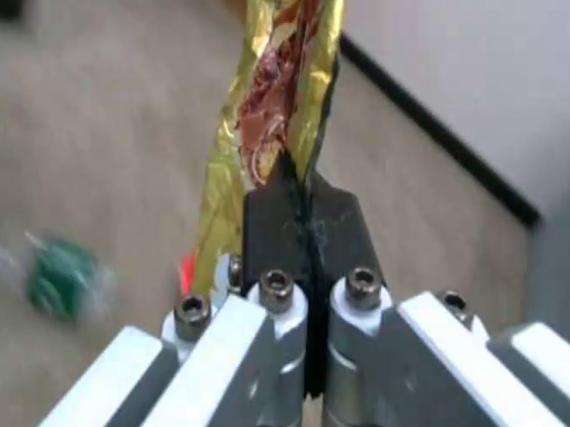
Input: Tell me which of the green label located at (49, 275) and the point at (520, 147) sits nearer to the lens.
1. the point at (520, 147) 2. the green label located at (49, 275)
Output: 2
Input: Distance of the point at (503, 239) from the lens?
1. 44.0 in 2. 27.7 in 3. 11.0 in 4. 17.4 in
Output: 1
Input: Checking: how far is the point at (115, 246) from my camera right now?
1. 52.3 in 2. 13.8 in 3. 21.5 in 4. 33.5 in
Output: 3
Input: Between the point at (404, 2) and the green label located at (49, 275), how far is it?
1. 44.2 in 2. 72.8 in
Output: 1
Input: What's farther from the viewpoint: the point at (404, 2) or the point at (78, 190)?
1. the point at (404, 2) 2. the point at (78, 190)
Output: 1
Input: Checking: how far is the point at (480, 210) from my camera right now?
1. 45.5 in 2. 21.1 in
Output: 1
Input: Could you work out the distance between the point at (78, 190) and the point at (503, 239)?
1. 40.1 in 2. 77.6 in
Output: 1
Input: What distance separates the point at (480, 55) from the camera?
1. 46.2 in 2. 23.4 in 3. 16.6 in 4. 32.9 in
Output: 1
